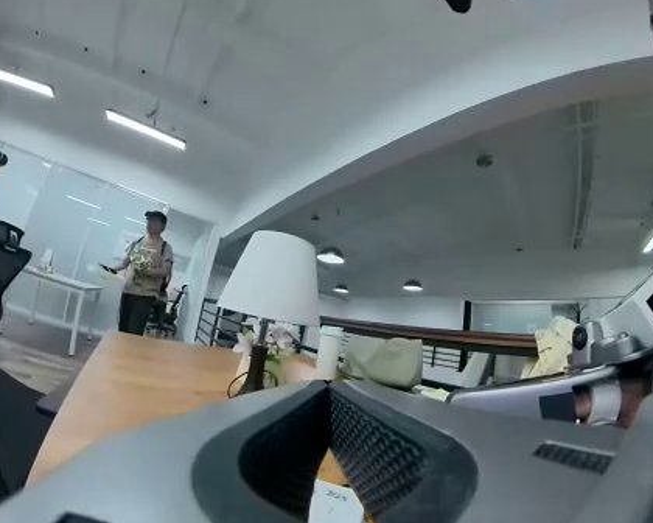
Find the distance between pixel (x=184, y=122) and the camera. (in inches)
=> 126.9 inches
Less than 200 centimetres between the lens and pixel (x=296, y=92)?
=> no
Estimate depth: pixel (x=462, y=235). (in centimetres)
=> 415.9 centimetres
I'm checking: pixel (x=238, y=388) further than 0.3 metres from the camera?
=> yes
